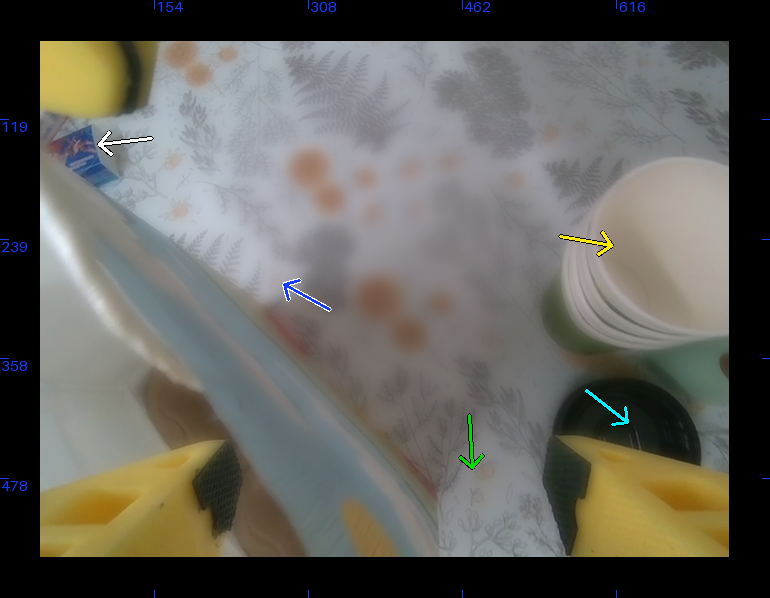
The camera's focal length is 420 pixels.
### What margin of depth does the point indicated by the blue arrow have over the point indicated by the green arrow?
2.1in

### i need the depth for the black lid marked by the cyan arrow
11.7in

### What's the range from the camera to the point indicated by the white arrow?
16.1in

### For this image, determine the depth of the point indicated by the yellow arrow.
10.1in

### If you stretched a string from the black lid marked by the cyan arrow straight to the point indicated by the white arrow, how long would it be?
20.6in

